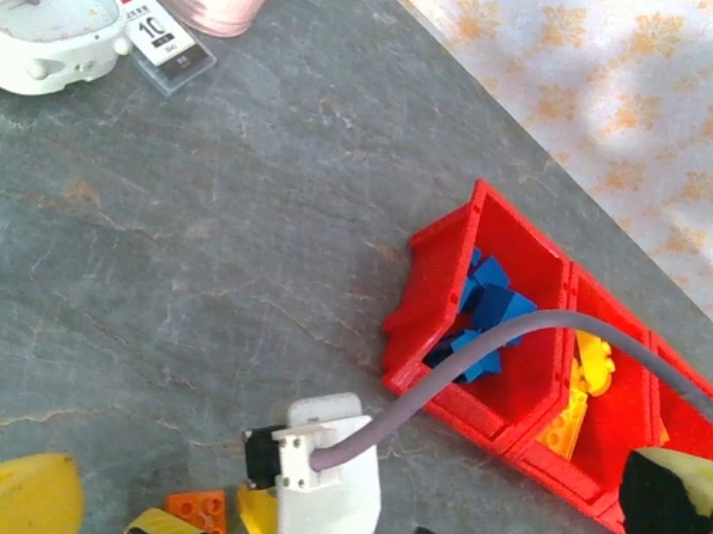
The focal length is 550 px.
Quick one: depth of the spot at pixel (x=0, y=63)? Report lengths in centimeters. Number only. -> 30.0
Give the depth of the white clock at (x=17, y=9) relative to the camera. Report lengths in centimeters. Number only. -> 31.2
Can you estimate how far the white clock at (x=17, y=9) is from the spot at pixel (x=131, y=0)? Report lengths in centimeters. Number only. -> 9.5
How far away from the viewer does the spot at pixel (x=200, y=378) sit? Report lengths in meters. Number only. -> 0.336
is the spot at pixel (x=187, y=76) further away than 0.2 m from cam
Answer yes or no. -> yes
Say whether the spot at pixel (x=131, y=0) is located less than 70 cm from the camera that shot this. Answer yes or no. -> yes
